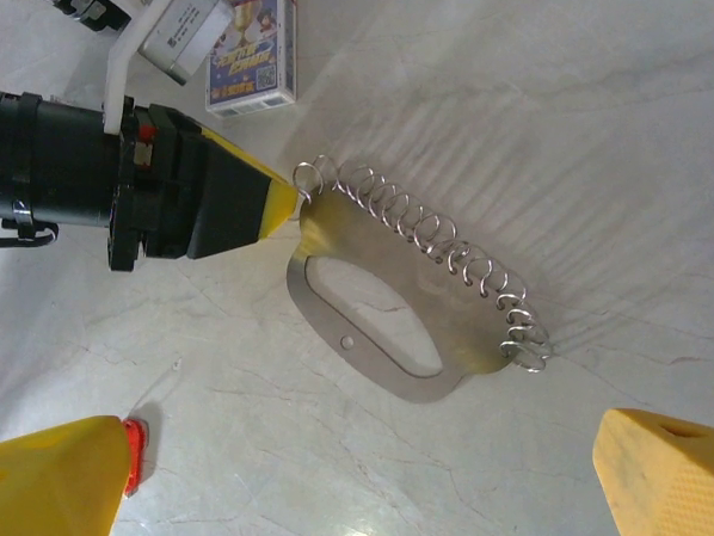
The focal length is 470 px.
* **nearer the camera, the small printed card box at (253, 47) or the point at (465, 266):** the point at (465, 266)
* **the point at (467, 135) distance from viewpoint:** 26.1cm
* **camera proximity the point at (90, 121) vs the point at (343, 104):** the point at (90, 121)
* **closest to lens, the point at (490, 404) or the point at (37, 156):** the point at (37, 156)
